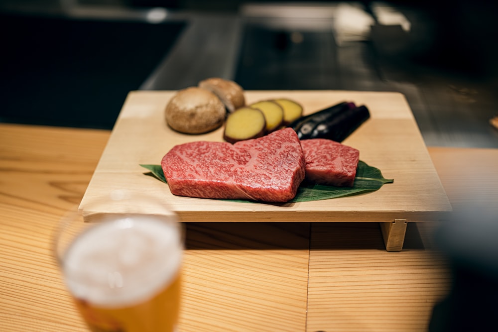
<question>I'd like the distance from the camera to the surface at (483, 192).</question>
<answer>Approx. 23.4 inches.</answer>
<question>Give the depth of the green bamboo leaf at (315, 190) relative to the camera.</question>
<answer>Approx. 22.0 inches.</answer>
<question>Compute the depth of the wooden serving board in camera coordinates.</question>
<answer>Approx. 24.7 inches.</answer>
